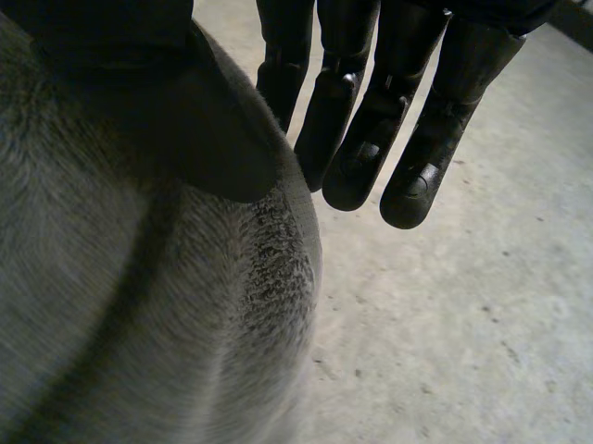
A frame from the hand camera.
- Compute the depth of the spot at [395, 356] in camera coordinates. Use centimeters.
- 53.8 cm
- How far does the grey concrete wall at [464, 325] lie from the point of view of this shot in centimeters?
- 59.0 cm
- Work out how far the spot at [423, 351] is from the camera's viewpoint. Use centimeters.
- 55.3 cm
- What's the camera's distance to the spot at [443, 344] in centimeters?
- 56.6 cm
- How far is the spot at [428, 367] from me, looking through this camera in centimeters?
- 54.4 cm
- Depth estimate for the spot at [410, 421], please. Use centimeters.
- 50.2 cm
